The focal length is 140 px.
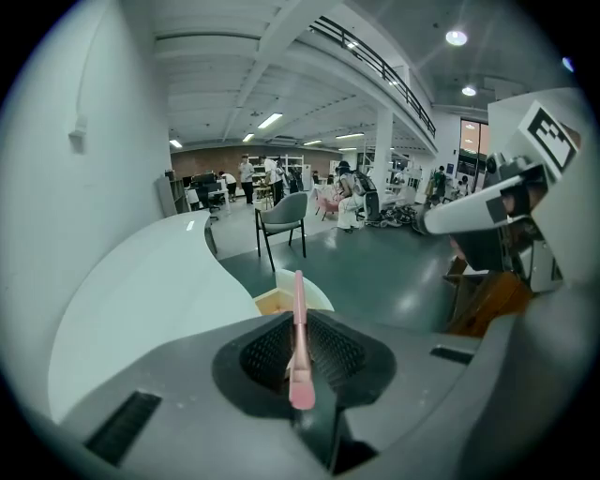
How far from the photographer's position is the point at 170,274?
296 mm

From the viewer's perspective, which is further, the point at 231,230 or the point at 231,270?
the point at 231,230

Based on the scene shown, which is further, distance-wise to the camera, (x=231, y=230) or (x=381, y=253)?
(x=231, y=230)

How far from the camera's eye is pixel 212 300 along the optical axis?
246 millimetres

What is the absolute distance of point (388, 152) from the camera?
2.380 m

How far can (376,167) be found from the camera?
262.8cm

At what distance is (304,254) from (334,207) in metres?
2.399

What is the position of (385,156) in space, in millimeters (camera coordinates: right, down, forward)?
(1806, -1793, 2400)

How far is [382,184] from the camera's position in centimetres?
270.6

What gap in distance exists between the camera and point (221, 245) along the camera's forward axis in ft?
7.741

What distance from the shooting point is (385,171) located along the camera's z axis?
2.595 metres

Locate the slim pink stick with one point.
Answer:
[296, 308]

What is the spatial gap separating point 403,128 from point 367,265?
4.839 metres

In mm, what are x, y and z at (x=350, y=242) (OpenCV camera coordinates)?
(793, -3, 2103)

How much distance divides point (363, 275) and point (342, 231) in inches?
45.79

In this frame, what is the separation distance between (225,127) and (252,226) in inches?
149.05

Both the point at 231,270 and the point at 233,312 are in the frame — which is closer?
the point at 233,312

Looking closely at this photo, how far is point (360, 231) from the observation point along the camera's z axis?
2478 mm
